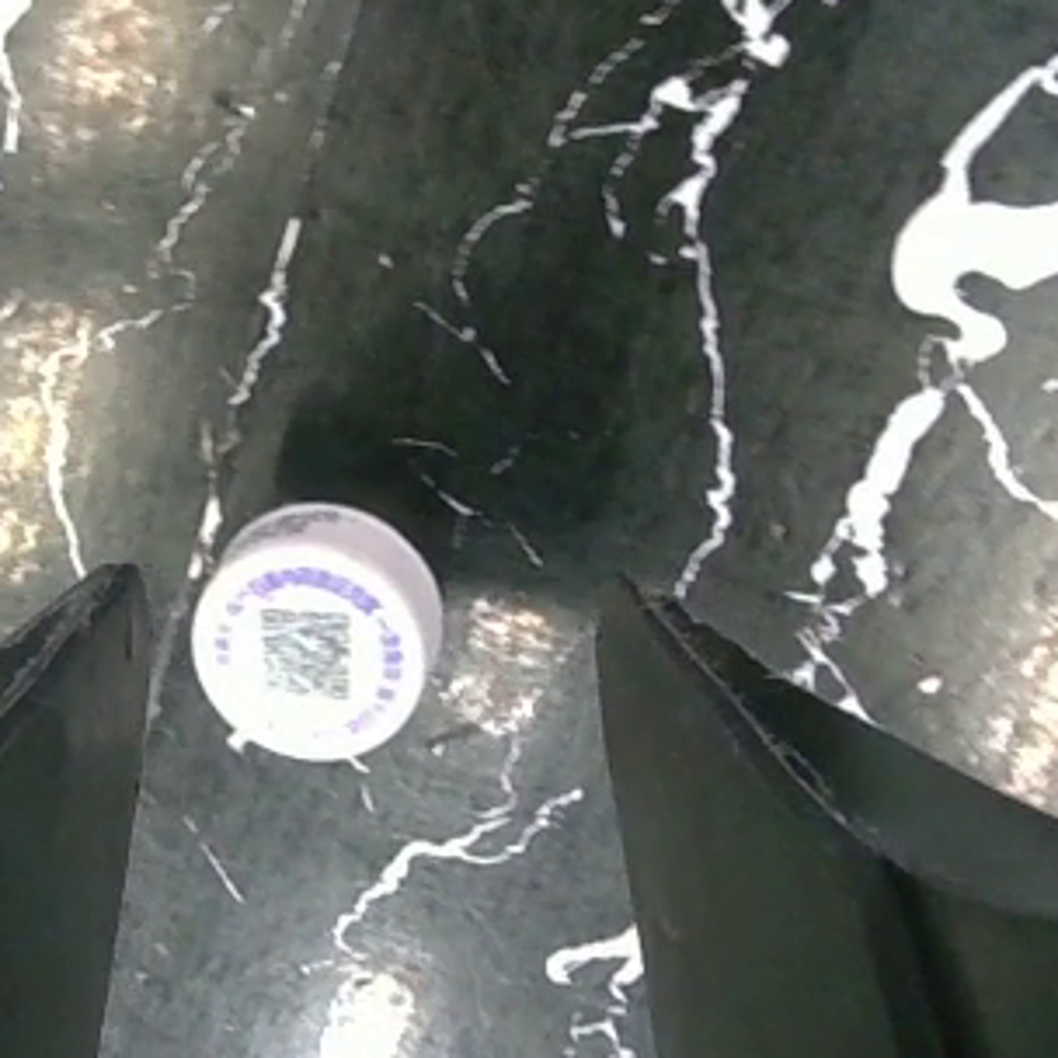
Operator: Is the breadth of the white bottle cap at <314, 642> smaller than 2.9 inches?
[1] Yes
[2] No
Robot: [1] Yes
